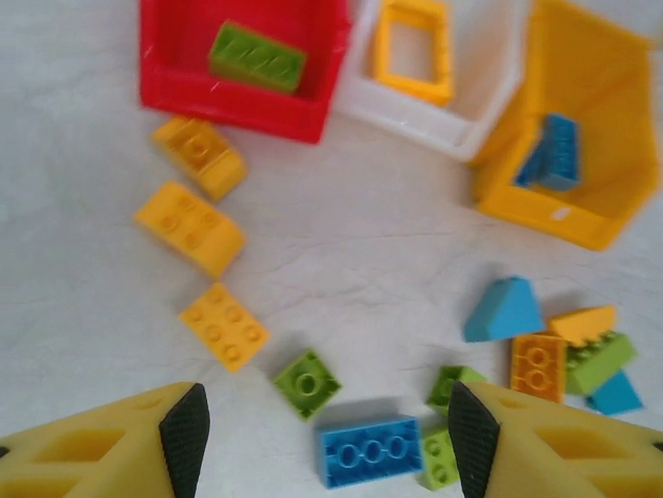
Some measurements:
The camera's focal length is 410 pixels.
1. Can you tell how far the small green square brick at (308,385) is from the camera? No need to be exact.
roughly 10 inches
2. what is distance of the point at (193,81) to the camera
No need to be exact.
roughly 10 inches
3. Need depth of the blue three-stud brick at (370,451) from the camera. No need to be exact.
roughly 10 inches
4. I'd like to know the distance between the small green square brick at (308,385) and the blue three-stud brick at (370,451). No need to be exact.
roughly 2 inches
